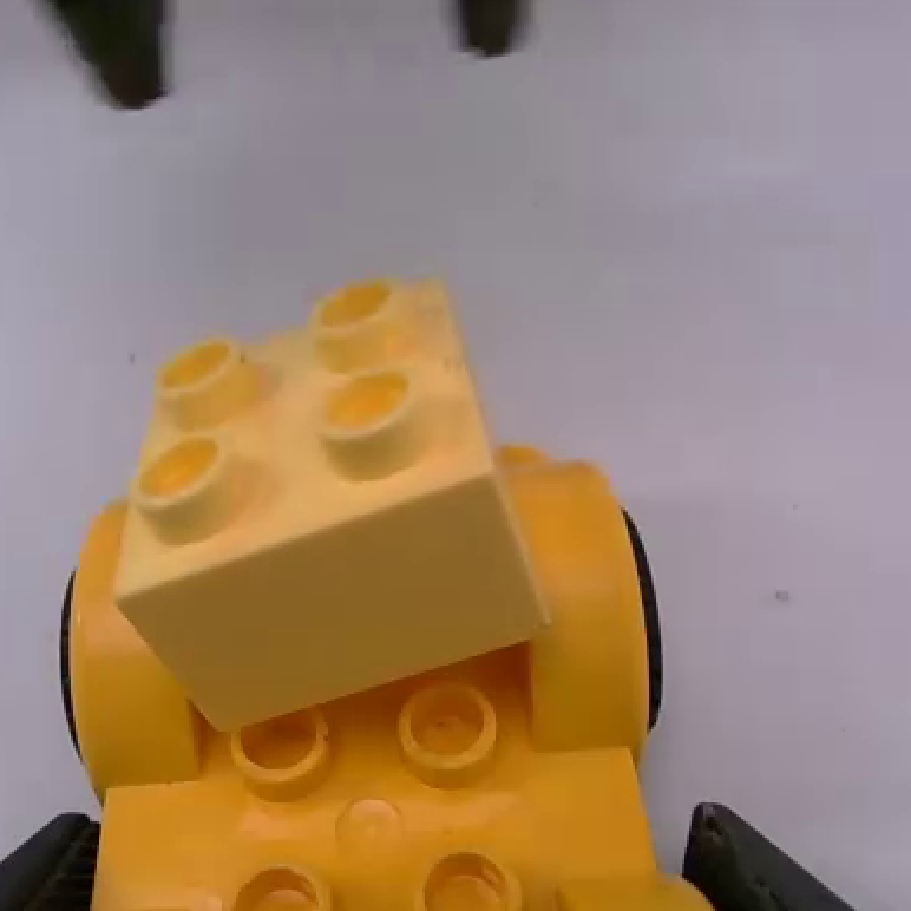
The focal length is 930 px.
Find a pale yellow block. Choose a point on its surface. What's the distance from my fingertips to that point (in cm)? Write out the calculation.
Where the fingertips would meet: pixel (392, 864), depth ≈ 9.5 cm
Pale yellow block: pixel (336, 567), depth ≈ 7.5 cm
Forward = object depth − fingertip depth = 7.5 − 9.5 = -2.0 cm
Right of the fingertips ≈ -0.5 cm
Down from the fingertips ≈ -3.1 cm
Total distance = √(forward² + right² + down²) = √((-2.0)² + (-0.5)² + (-3.1)²) = 3.7 cm
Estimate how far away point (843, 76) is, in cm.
19.5
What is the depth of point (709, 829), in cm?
8.7
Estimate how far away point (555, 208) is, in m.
0.177
